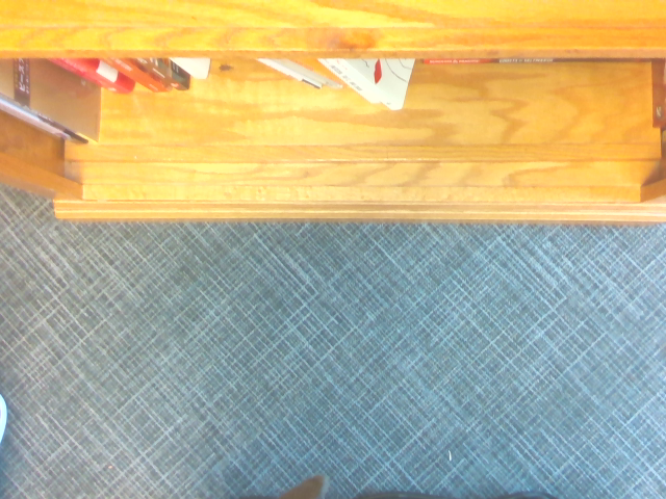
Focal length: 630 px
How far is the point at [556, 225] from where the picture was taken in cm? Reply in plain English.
Roughly 90.2 centimetres from the viewpoint.
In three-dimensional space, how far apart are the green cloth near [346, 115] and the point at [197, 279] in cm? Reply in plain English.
I can't answer that: there isn't a green cloth in the photo.
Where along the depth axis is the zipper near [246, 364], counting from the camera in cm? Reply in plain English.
I don't see any zipper in this image.
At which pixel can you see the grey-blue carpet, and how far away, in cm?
[343, 355], 90.2 centimetres
